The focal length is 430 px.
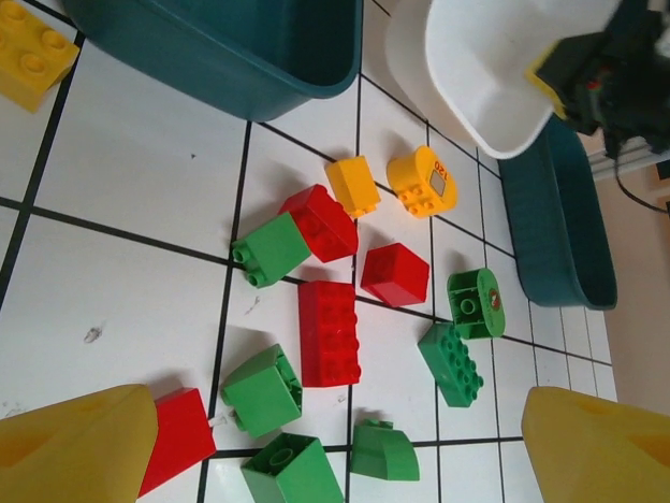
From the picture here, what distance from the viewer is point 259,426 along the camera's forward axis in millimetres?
215

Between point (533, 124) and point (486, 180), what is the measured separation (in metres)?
0.131

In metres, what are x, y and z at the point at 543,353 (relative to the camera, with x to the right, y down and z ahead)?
(0.252, 0.122, 0.510)

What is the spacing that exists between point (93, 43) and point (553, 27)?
0.364m

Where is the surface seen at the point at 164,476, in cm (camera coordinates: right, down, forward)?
(-7.3, 9.7, 18.1)

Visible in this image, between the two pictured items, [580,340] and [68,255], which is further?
[580,340]

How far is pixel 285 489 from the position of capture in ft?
0.657

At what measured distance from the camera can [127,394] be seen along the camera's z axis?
8.3 centimetres

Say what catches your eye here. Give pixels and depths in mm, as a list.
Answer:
- red brick (187, 436): 191 mm
- teal tray (239, 56): 194 mm
- white tray (496, 88): 399 mm

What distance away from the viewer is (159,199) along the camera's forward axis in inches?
8.75

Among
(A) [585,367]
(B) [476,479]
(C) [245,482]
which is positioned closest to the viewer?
(C) [245,482]

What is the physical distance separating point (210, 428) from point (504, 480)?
305 millimetres

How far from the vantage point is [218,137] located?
25.6cm

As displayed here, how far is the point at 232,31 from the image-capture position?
0.907ft

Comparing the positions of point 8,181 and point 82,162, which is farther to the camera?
point 82,162

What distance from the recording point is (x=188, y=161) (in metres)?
0.238

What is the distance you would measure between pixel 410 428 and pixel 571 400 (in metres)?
0.258

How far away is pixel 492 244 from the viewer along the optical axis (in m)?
0.477
